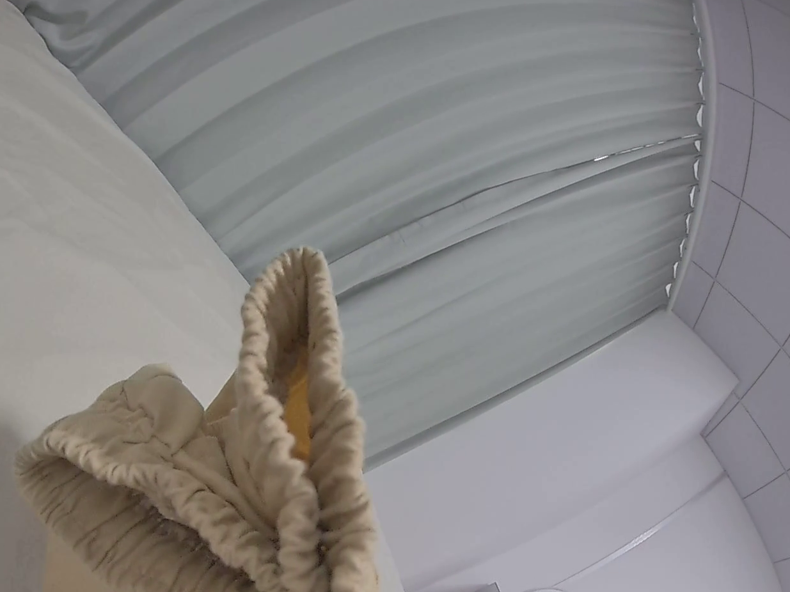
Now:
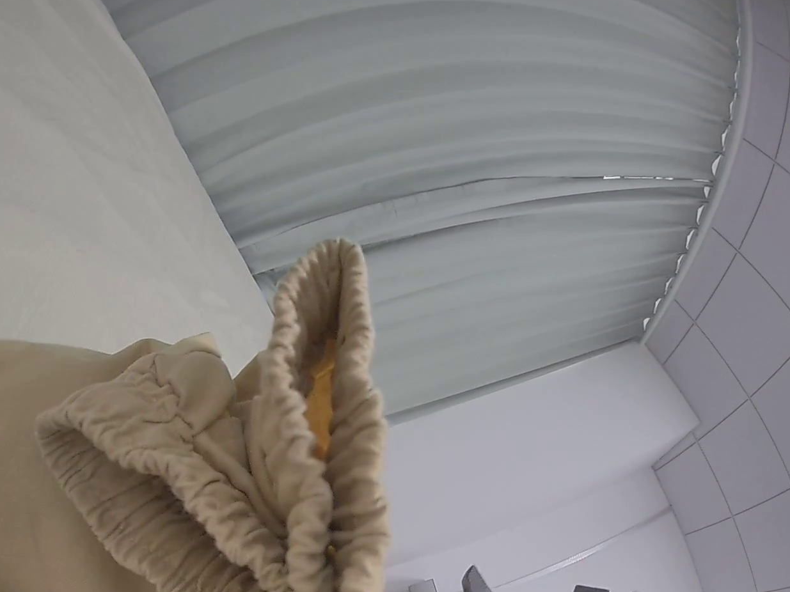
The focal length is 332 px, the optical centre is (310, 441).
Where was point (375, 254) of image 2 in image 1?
[389, 282]
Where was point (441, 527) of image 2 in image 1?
[497, 530]
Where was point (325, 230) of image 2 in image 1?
[341, 270]
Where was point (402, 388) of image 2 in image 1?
[437, 401]
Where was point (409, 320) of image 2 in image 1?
[435, 336]
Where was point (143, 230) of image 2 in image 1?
[190, 325]
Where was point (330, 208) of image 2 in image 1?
[341, 248]
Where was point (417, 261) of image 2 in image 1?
[432, 280]
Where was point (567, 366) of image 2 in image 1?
[598, 349]
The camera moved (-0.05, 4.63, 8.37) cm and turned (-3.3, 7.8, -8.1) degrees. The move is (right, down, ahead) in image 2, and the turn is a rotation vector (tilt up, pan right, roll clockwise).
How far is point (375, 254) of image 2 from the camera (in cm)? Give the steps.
In image 1: (389, 282)
Lens distortion: too large to triangulate
Estimated depth ≈ 115.1 cm
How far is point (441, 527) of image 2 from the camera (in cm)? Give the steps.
In image 1: (497, 530)
Lens distortion: too large to triangulate
Estimated depth ≈ 184.1 cm
